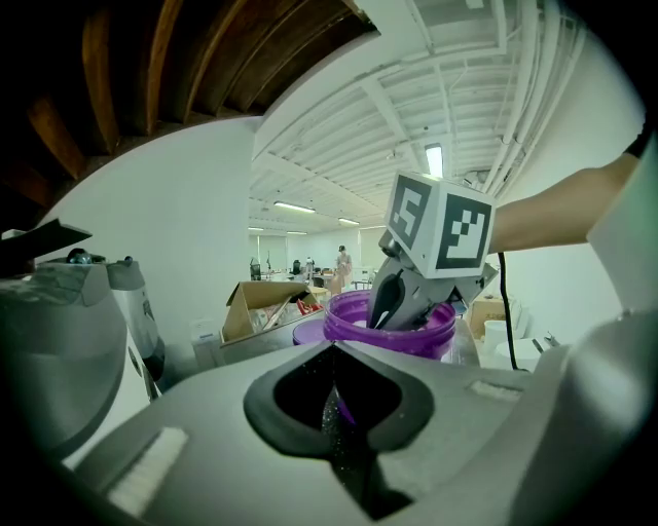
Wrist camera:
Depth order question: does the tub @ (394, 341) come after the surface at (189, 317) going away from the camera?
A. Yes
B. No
B. No
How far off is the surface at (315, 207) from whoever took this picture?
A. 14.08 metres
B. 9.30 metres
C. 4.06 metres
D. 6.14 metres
C. 4.06 metres
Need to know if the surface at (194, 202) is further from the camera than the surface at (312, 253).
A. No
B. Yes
A. No
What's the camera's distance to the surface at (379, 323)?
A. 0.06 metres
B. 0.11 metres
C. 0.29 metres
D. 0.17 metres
D. 0.17 metres
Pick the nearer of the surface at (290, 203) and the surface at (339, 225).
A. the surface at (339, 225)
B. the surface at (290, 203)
B. the surface at (290, 203)
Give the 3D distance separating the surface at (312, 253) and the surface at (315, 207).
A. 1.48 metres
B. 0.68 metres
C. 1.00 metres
A. 1.48 metres
